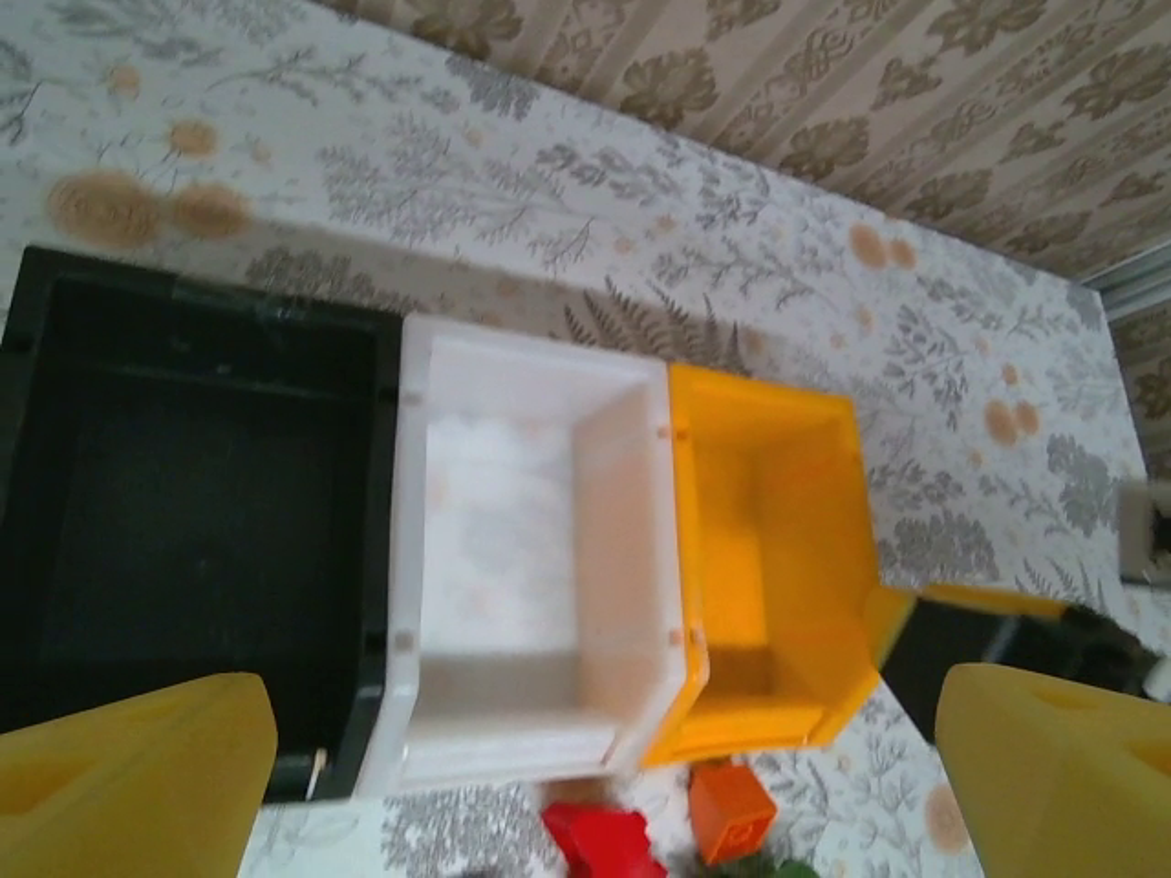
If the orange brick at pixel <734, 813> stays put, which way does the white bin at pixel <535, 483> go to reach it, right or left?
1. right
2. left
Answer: 1.
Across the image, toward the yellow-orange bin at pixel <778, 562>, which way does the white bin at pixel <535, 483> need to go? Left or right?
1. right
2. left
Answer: 1.
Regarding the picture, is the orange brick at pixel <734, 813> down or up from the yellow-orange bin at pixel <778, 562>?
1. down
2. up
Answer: 1.
